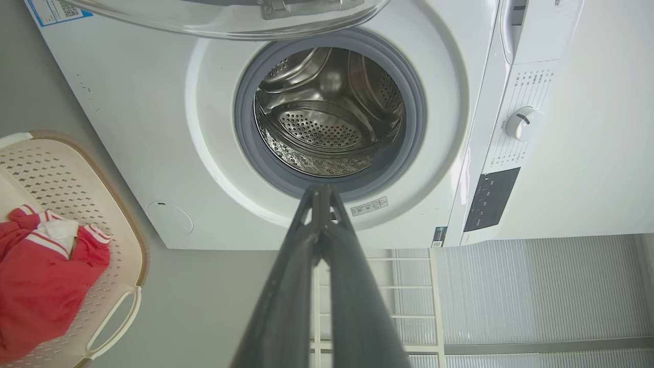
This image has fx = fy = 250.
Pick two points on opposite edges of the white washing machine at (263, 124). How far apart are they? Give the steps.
Physical size ≈ 83.3 cm
Edge pixels: (92, 124), (542, 124)
Apparent size = 542 − 92 = 450 px
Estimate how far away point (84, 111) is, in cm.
45.7
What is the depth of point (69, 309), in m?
0.357
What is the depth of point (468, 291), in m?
1.759
